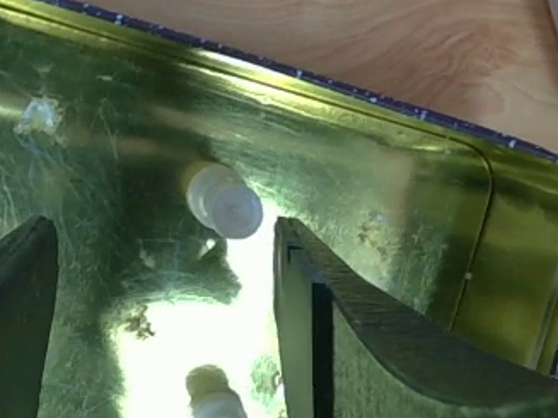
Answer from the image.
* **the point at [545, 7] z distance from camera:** 22.8 cm.
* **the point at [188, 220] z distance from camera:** 20.9 cm.
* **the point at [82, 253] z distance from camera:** 20.3 cm.
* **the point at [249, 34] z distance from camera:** 20.8 cm.
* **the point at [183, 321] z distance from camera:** 21.3 cm.
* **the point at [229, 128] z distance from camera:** 20.7 cm.
